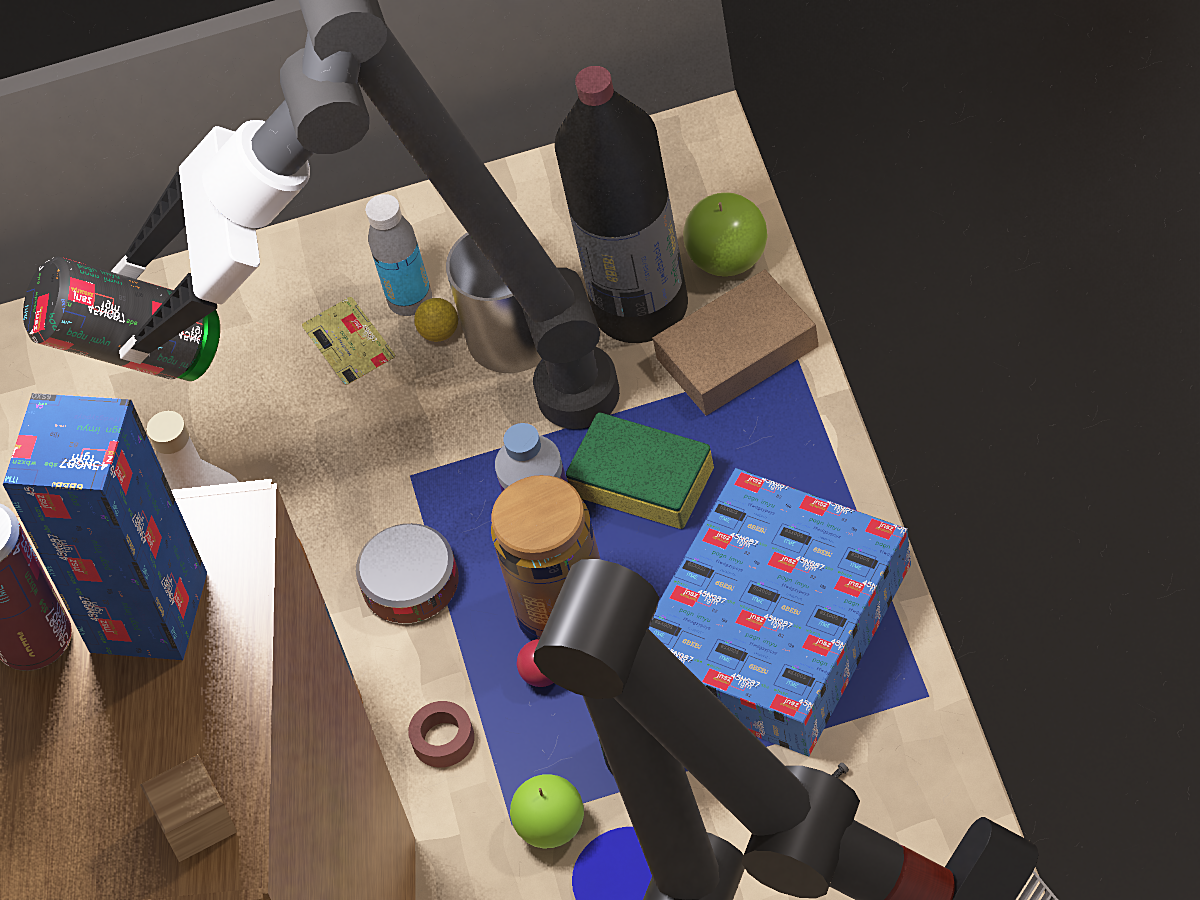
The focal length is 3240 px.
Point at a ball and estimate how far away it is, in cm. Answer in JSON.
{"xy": [436, 319], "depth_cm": 291.3}
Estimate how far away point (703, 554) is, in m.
2.706
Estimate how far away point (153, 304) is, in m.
2.615
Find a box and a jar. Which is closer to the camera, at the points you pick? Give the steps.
Box: pixel (735, 342), depth ≈ 285.5 cm
Jar: pixel (111, 319), depth ≈ 259.0 cm
Compare the depths: 259.0 < 285.5
Answer: jar
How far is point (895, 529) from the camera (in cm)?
269.5
